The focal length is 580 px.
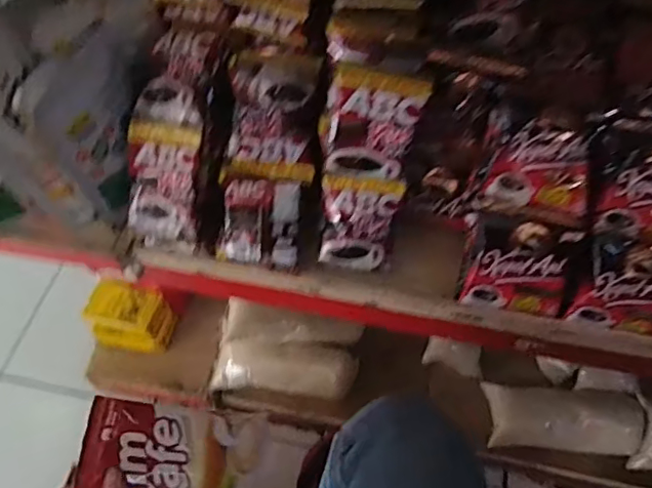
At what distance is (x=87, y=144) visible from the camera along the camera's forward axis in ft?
1.724

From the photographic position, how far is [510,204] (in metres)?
0.493

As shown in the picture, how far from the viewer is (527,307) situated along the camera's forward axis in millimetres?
507

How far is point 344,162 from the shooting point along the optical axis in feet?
1.576

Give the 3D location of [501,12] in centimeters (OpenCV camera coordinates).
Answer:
(14.8, -19.4, 48.3)

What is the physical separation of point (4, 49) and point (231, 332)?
0.495 m

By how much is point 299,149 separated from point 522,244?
21.2 cm

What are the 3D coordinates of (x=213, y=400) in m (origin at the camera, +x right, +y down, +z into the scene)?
(-0.181, 0.252, 0.936)

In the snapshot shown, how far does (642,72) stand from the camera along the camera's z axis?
519mm

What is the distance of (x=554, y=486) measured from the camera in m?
0.893

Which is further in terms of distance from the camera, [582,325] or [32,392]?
[32,392]

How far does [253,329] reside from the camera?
2.891 ft

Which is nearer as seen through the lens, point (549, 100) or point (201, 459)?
point (201, 459)

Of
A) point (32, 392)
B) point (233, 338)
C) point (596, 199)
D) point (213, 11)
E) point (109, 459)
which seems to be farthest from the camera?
point (32, 392)

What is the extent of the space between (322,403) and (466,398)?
0.742 feet

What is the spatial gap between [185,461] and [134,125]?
0.304 m

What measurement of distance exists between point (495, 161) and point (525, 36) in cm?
11.3

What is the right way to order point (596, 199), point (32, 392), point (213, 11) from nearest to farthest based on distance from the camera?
point (596, 199) → point (213, 11) → point (32, 392)

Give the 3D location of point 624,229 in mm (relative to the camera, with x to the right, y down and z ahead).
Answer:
(255, -13, 491)

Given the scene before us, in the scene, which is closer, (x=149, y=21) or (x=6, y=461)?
(x=149, y=21)

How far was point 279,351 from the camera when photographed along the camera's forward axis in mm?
889

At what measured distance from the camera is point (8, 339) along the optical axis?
1.151 meters

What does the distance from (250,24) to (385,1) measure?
0.128m
